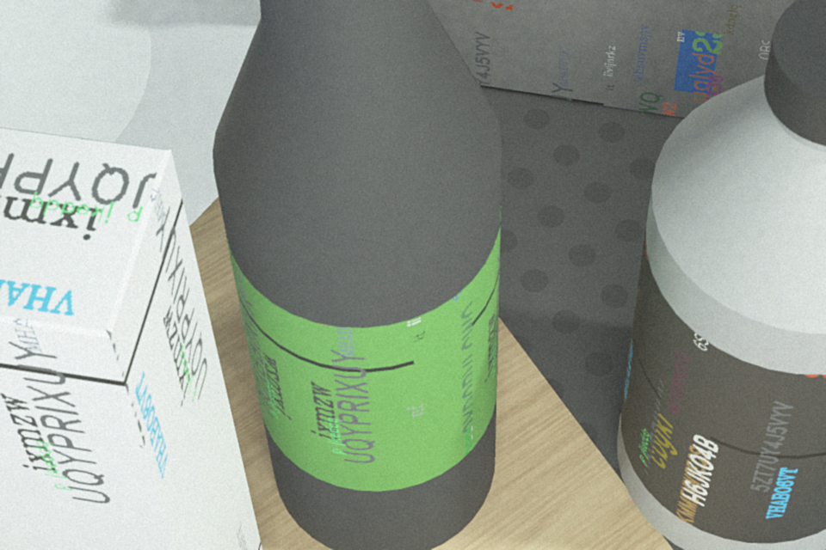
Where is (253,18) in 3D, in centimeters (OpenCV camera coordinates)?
(-4.9, -7.9, 56.3)

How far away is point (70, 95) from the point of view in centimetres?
55.9

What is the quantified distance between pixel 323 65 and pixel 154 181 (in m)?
0.040

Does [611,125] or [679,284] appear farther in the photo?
[611,125]

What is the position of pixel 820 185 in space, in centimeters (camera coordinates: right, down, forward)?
(8.1, -1.8, 36.2)

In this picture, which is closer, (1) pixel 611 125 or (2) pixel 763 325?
(2) pixel 763 325

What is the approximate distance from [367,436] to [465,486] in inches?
2.01

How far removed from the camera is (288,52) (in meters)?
0.334

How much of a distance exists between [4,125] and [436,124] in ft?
0.794

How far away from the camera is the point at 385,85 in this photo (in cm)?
33.8

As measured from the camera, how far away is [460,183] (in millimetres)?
360

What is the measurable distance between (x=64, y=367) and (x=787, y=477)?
0.628 feet

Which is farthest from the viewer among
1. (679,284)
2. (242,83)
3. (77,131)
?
(77,131)

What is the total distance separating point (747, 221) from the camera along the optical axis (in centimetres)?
37.2

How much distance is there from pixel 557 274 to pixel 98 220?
23.2cm

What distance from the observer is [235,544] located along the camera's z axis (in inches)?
16.67

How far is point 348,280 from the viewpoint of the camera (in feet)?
1.198

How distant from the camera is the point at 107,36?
57.2 cm

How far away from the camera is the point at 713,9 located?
1.675ft

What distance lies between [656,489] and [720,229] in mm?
107

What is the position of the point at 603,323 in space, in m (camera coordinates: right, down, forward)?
(0.054, 0.014, 0.513)

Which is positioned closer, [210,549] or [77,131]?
[210,549]

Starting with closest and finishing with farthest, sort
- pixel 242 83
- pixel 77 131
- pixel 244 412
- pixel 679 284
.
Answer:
pixel 242 83
pixel 679 284
pixel 244 412
pixel 77 131
